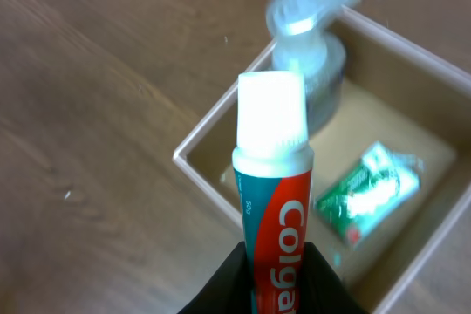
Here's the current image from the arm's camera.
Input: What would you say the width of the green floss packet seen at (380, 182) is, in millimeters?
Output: 52 mm
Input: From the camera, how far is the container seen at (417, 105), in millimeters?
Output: 274 mm
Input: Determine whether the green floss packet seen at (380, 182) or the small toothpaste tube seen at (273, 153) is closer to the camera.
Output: The small toothpaste tube
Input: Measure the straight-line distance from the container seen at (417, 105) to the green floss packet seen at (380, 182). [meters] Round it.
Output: 0.08 m
